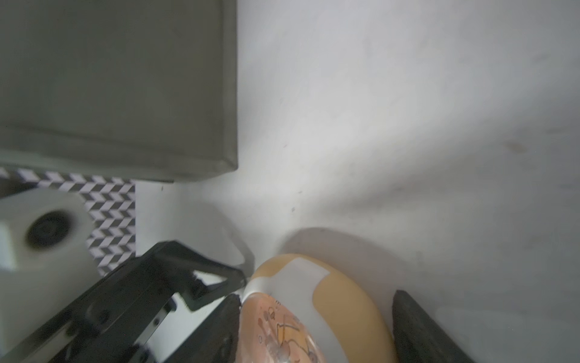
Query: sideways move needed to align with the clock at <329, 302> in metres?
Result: My estimate is 0.013 m right.
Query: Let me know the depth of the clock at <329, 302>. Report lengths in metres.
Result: Approximately 0.084 m.
